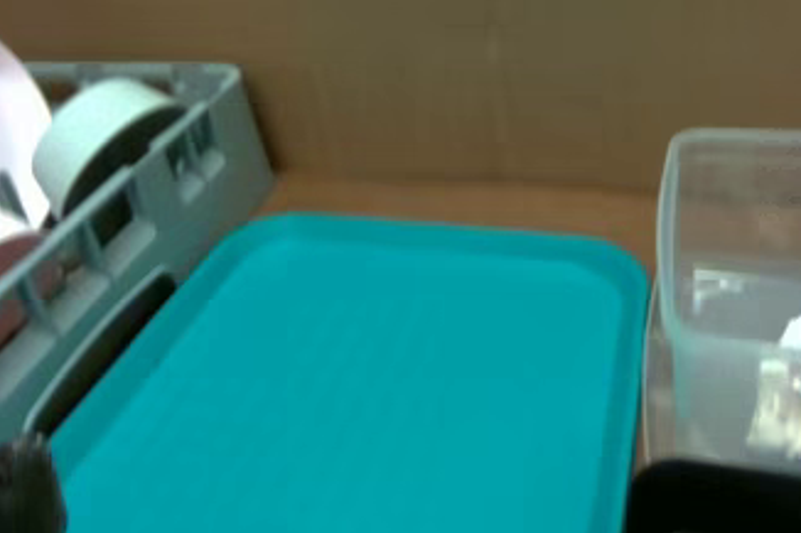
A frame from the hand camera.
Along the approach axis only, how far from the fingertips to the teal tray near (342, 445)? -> 25.9 cm
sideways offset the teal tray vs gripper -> 5.3 cm to the left
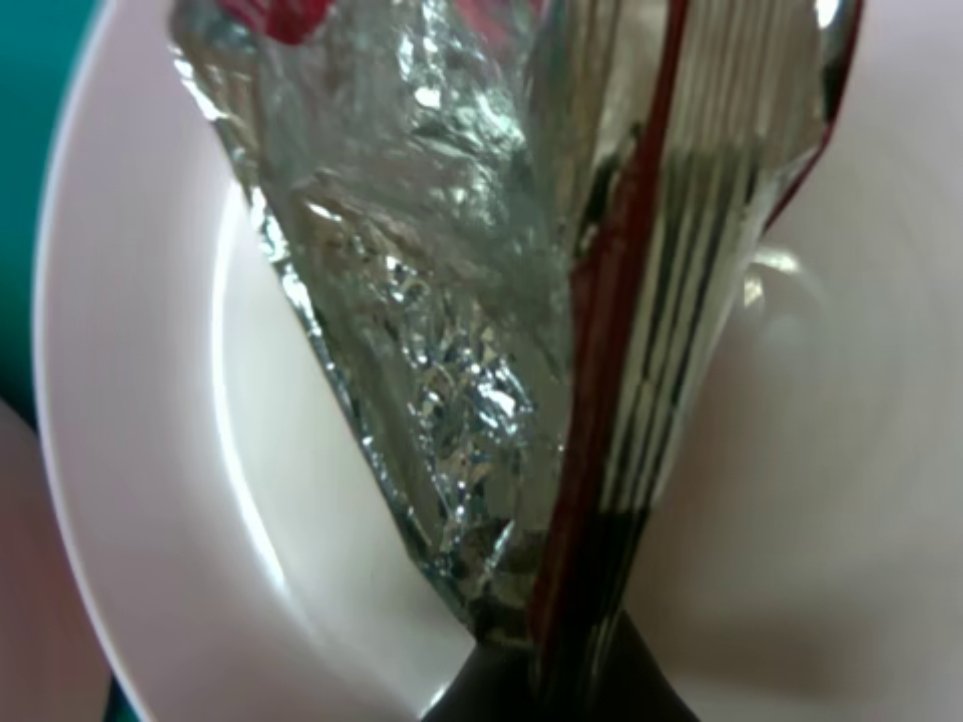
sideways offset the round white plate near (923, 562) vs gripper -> 5.4 cm to the right
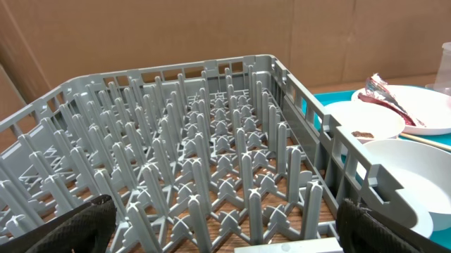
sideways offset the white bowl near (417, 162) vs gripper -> 25.0 cm to the right
